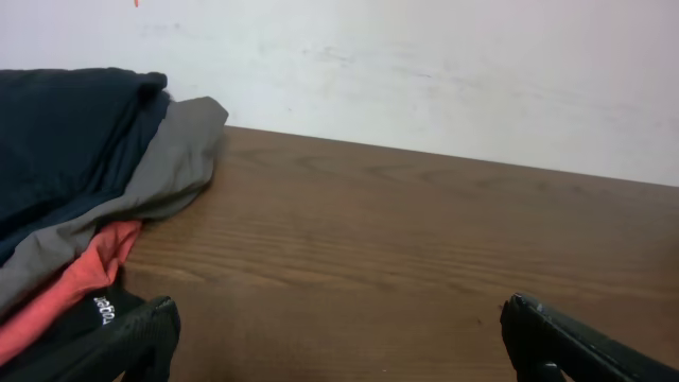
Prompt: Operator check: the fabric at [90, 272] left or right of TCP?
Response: left

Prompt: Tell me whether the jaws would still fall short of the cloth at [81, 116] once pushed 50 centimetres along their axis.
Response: no

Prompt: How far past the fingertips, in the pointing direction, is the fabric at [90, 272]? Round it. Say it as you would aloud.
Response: twelve centimetres

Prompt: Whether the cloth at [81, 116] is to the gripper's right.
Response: no

